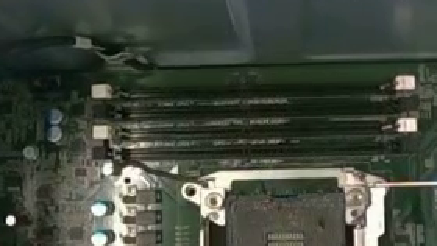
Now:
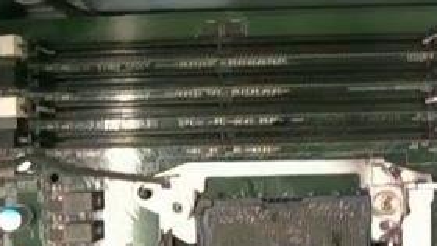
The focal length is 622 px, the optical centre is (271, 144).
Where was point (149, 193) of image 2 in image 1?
[193, 191]
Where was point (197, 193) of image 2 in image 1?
[226, 191]
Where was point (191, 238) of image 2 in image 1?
[222, 222]
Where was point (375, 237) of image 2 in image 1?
[348, 221]
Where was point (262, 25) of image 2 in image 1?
[271, 76]
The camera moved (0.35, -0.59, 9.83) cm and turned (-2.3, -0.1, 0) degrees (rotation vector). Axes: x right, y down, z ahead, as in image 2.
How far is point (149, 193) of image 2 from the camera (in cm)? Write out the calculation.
Same point in image 1: (193, 191)
Lens distortion: small
With the camera's turn undone = (193, 191) rotated by (2.3, 0.1, 0) degrees = (194, 166)
Disparity in x = 194 - 149 = 45 px
Pixels from centre = 194 - 271 = -77 px
Depth = (focal length * move right - pixels from centre * move ahead) / disparity = (622 * 0.35 - (-77) * 9.83) / 45 = (217.7 - (-756.91)) / 45 = 974.61 / 45 = 21.7 cm
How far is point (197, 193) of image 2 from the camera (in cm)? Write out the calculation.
Same point in image 1: (226, 191)
Lens distortion: small
With the camera's turn undone = (226, 191) rotated by (2.3, 0.1, 0) degrees = (227, 166)
Disparity in x = 227 - 197 = 30 px
Pixels from centre = 227 - 271 = -44 px
Depth = (focal length * move right - pixels from centre * move ahead) / disparity = (622 * 0.35 - (-44) * 9.83) / 30 = (217.7 - (-432.52)) / 30 = 650.22 / 30 = 21.7 cm
